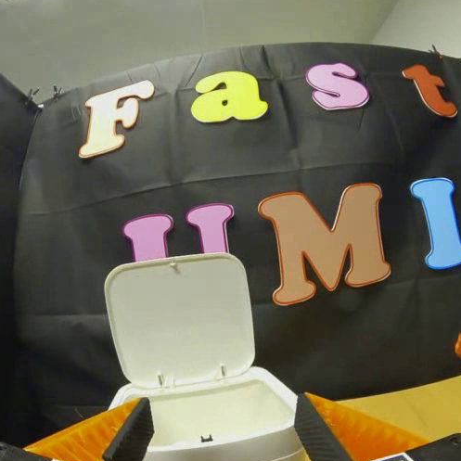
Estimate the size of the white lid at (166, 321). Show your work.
Actual size ≈ 18.7 cm
Edges: (110, 329), (250, 311)
Size in the image = sqrt((250 - 110)^2 + (329 - 311)^2) = 141 px
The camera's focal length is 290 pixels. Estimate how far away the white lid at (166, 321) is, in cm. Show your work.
Depth = focal length * actual size / size in the image = 290 * 18.7 / 141 = 38.5 cm
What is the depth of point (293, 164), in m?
0.719
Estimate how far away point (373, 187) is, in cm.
66.4
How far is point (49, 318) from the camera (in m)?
0.775
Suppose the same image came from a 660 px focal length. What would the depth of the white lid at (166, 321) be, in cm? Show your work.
Depth = focal length * actual size / size in the image = 660 * 18.7 / 141 = 87.5 cm
